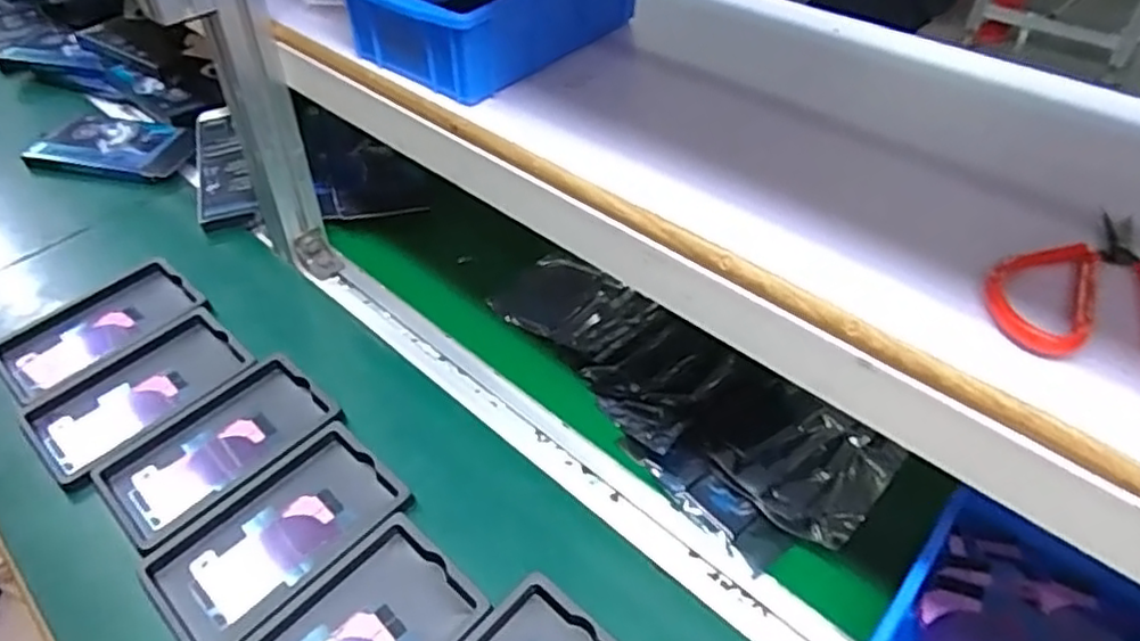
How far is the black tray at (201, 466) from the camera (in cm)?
56.8
